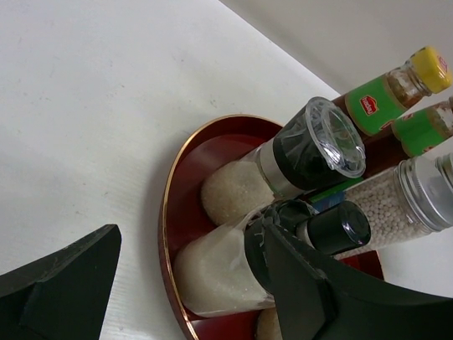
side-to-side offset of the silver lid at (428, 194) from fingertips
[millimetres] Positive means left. -164
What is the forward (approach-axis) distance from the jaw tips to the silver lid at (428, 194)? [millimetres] 62
